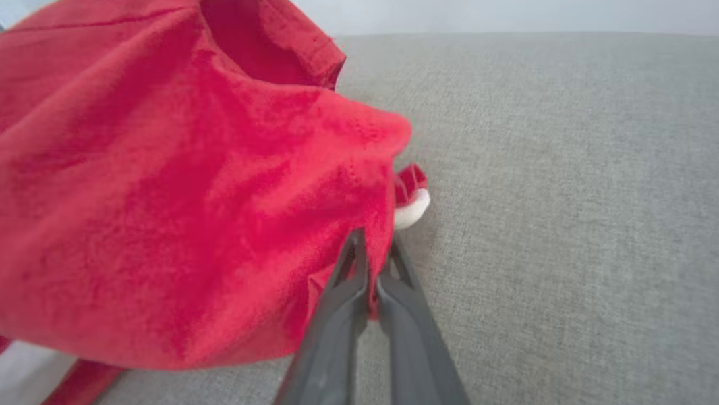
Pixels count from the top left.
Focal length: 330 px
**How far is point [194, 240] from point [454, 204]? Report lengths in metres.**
Roughly 0.099m in a straight line.

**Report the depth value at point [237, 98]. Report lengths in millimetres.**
Its depth is about 129mm.

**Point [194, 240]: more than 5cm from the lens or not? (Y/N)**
Y.

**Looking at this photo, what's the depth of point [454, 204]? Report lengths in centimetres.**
About 13.8cm from the camera.

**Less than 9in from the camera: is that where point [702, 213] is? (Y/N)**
Y.

